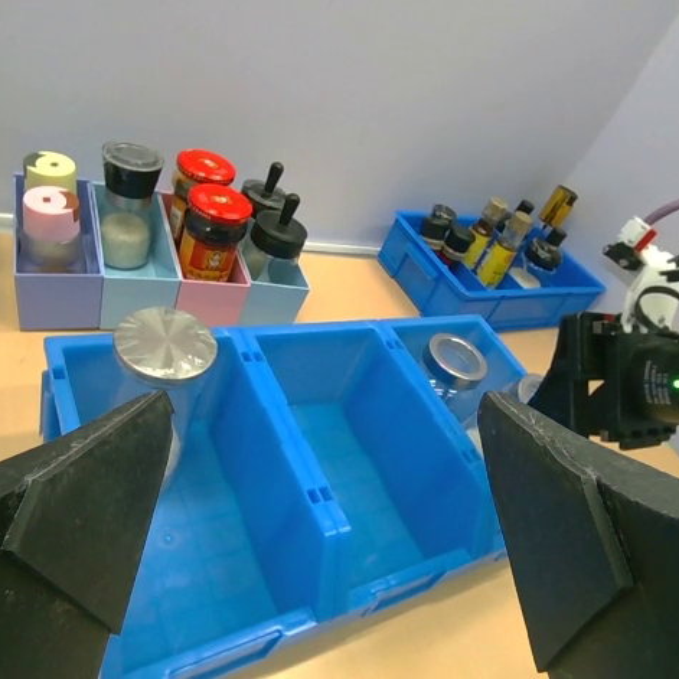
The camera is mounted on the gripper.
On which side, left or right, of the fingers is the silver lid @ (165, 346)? Left
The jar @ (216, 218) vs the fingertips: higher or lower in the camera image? Higher
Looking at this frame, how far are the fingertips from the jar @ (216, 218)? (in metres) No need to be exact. 0.44 meters
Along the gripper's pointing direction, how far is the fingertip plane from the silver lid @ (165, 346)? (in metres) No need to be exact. 0.15 meters
